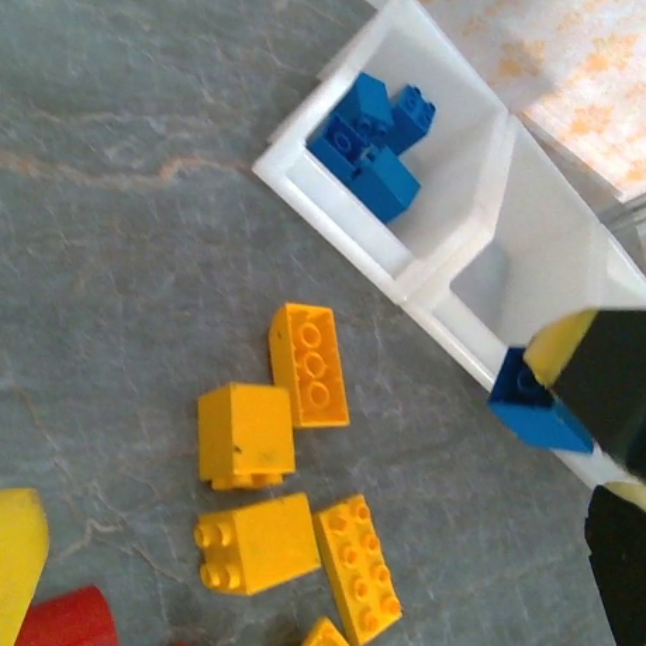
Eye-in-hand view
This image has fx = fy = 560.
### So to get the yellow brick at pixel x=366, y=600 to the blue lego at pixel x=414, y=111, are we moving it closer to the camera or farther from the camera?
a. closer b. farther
b

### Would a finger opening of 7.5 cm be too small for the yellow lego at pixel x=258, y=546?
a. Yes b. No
b

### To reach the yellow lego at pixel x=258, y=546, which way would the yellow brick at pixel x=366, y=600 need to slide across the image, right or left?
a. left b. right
a

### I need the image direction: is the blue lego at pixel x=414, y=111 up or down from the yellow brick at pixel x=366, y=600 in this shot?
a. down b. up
b

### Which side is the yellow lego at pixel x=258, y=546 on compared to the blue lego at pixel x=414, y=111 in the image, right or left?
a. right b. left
b

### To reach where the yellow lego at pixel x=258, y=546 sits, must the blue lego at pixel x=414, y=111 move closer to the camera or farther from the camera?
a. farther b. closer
b

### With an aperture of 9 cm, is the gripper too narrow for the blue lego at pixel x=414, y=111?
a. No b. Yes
a

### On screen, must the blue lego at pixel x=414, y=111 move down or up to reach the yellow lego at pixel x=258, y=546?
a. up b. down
b

